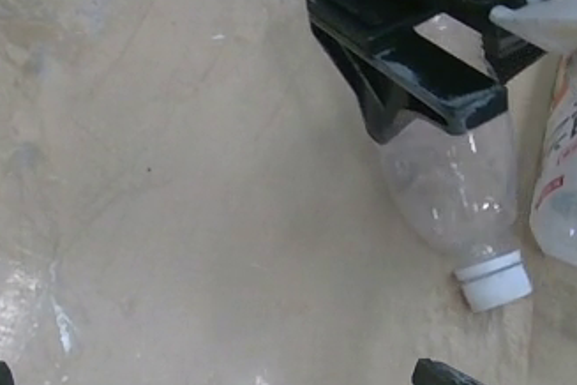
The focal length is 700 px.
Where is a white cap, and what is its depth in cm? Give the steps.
Location: (494, 283)
Endpoints: (463, 293), (525, 271)
Size in pixels = sqrt((525 - 463)^2 + (293 - 271)^2) = 66 px
Physical size ≈ 3.1 cm
Distance from the camera = focal length * physical size / size in pixels = 700 * 3.1 / 66 = 32.9 cm
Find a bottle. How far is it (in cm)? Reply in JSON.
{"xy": [452, 182], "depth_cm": 37.8}
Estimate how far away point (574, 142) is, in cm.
33.4
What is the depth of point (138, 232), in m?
0.340
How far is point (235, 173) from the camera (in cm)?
36.1
